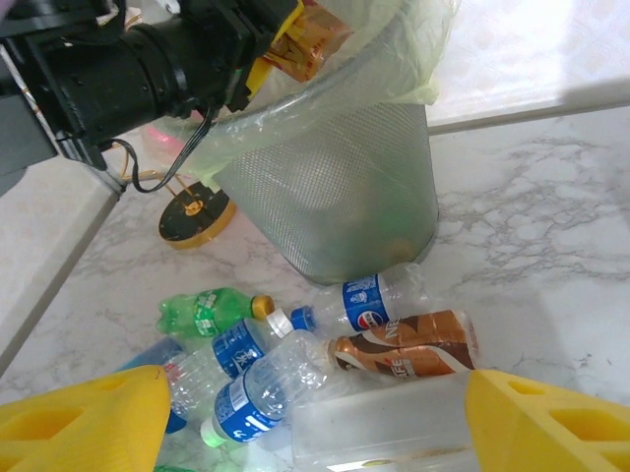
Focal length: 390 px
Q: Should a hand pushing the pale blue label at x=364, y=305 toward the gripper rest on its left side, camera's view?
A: no
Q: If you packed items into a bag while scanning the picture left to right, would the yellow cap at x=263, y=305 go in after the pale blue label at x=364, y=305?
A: no
